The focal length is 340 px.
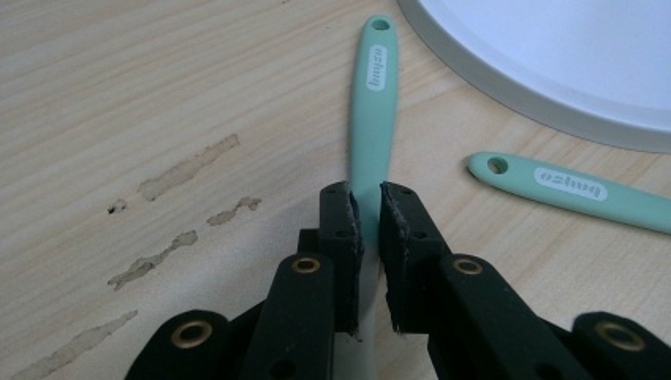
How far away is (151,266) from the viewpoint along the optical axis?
10.7 centimetres

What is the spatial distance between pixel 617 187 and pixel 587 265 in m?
0.029

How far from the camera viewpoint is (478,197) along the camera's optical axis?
4.79 inches

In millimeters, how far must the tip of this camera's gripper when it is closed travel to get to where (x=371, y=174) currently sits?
18

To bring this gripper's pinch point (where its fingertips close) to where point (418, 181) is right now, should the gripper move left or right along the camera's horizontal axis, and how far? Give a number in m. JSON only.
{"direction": "right", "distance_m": 0.020}

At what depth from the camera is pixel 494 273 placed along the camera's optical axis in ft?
0.223

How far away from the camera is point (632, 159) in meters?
0.131

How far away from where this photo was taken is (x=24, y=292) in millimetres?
103

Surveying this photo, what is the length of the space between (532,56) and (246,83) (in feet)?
0.387

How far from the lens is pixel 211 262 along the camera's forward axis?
109 mm

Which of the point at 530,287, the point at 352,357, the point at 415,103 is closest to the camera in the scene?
the point at 352,357

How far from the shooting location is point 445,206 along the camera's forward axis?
120 millimetres

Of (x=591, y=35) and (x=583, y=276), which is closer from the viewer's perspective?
(x=583, y=276)

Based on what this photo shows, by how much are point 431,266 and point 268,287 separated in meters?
0.054

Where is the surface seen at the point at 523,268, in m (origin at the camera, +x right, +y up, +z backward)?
(0.061, -0.025, -0.111)

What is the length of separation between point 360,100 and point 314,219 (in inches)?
1.96

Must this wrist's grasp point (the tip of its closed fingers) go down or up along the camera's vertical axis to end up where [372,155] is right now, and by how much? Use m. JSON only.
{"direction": "up", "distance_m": 0.018}

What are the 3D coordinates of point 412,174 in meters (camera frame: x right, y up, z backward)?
(0.028, 0.006, -0.125)

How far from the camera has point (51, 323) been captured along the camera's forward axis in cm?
9.9

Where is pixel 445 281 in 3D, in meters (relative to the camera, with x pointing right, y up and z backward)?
(0.022, -0.018, -0.067)

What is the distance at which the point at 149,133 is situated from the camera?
0.129 m

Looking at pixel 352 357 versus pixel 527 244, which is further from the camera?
pixel 527 244

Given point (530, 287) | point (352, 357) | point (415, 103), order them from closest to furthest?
1. point (352, 357)
2. point (530, 287)
3. point (415, 103)

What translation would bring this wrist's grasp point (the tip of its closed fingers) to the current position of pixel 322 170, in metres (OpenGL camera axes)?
(-0.015, 0.015, -0.011)

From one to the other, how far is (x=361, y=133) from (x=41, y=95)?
0.421 feet

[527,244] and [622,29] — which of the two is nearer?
[527,244]
